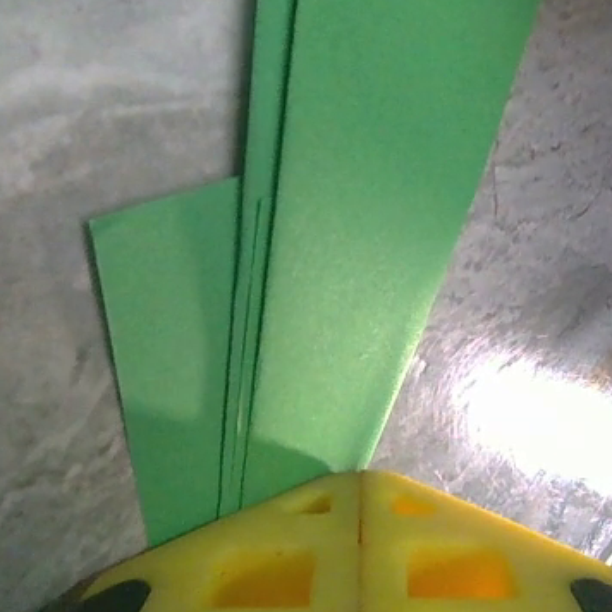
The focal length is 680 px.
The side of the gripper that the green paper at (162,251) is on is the left.
